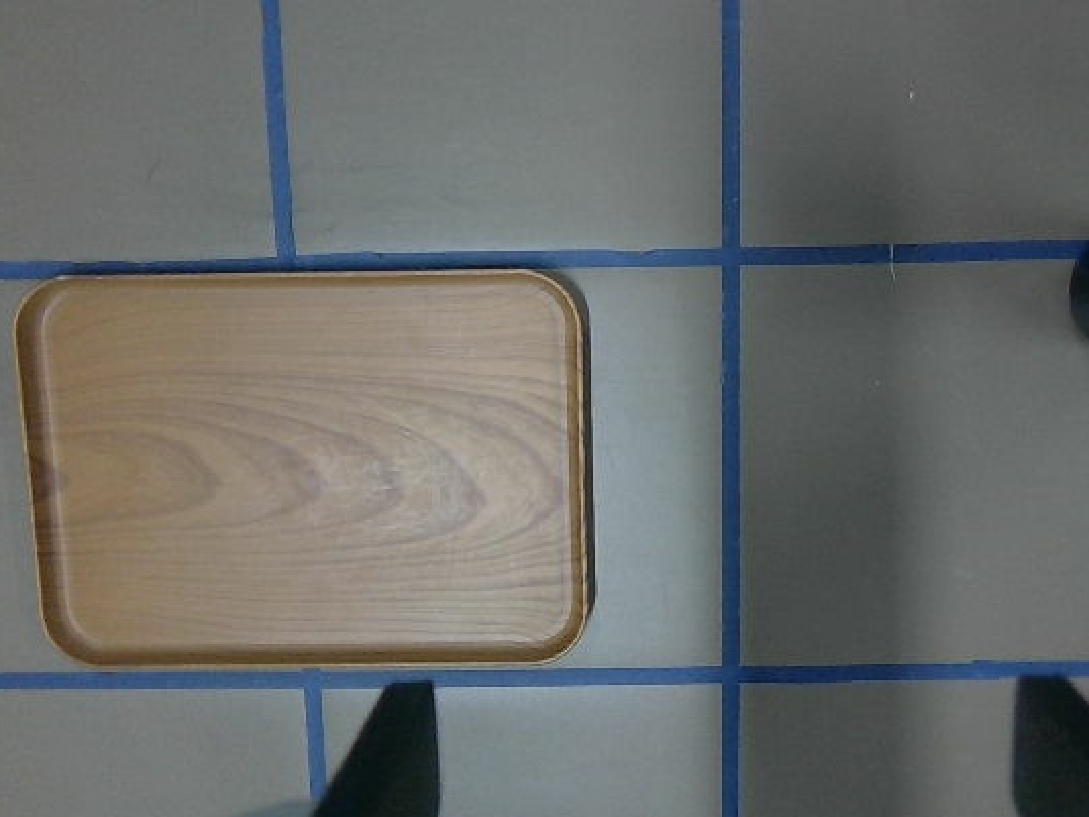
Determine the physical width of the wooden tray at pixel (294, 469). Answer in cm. 31.1 centimeters
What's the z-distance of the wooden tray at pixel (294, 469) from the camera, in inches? 20.8 inches
